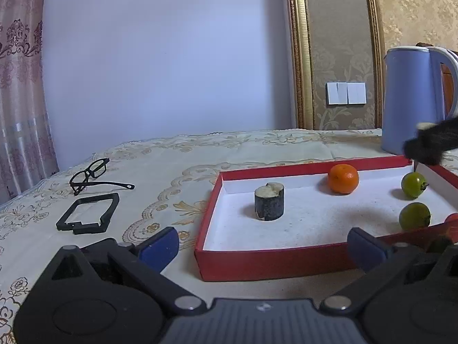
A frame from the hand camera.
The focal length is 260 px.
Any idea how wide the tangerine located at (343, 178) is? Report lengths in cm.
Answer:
Just about 4.4 centimeters.
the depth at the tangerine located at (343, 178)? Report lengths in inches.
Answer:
Its depth is about 12.9 inches.
